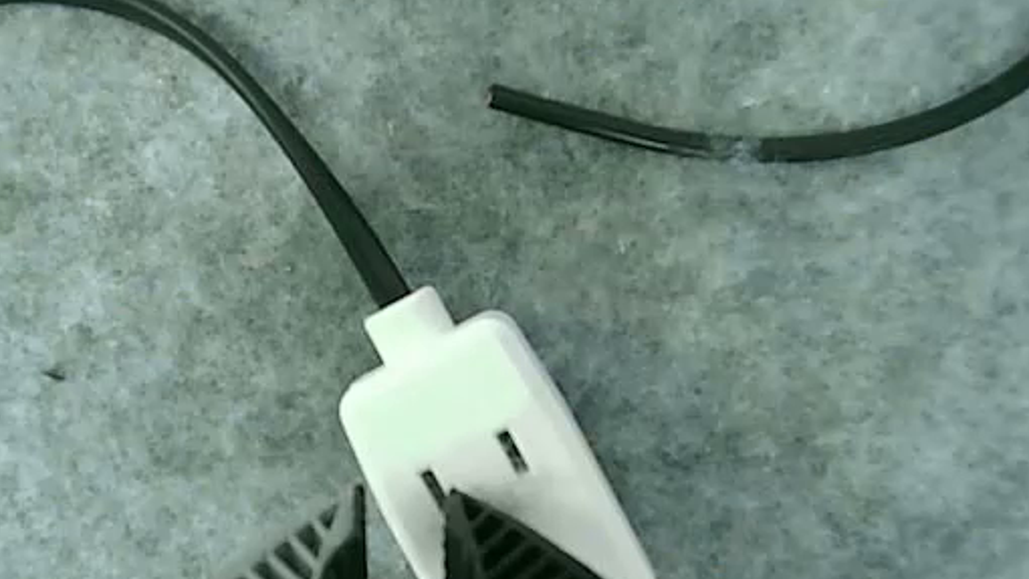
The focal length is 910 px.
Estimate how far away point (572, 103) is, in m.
0.13
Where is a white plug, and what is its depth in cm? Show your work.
Position in the image: (461, 412)
Edge pixels: (393, 529), (580, 430)
Size in the image = sqrt((580 - 393)**2 + (529 - 430)**2) = 212 px
True size ~ 2.9 cm
Depth = focal length * true size / size in the image = 910 * 2.9 / 212 = 12.4 cm
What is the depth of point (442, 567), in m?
0.12
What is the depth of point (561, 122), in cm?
13.3
